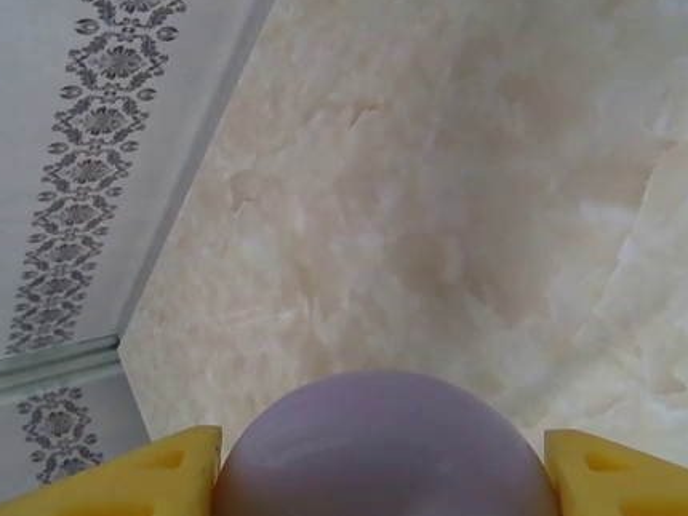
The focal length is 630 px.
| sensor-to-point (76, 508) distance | 75 mm |
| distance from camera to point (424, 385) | 85 mm |
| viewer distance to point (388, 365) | 387 mm |
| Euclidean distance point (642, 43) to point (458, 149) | 104 mm |
